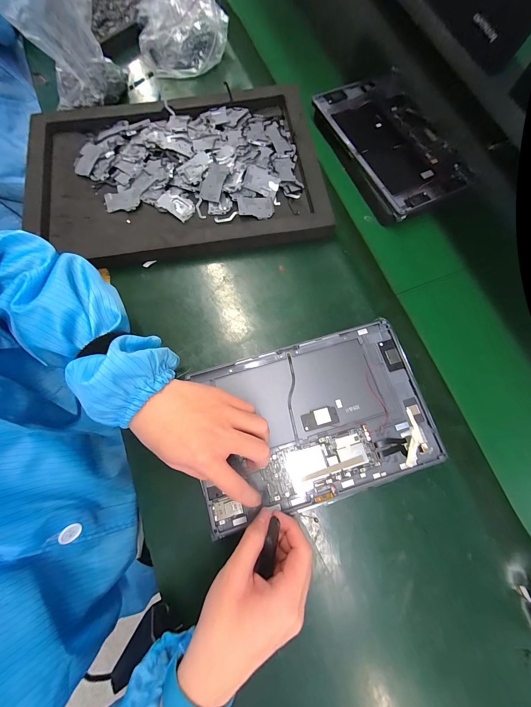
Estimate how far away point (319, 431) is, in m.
0.284
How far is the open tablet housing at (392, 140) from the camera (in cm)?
42.3
